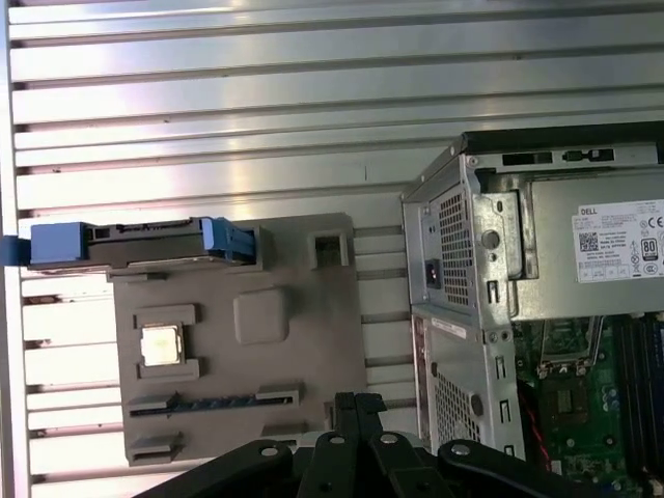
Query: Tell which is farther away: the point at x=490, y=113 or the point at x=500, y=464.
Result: point at x=490, y=113
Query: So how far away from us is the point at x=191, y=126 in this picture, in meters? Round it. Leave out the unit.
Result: 0.38
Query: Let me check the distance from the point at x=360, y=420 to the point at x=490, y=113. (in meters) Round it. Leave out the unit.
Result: 0.35
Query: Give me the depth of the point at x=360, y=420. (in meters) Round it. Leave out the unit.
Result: 0.13
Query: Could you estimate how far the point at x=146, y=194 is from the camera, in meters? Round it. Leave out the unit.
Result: 0.38
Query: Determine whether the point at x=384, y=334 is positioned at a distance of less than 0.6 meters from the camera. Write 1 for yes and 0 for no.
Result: 1
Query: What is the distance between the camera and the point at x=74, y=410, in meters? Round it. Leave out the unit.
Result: 0.37
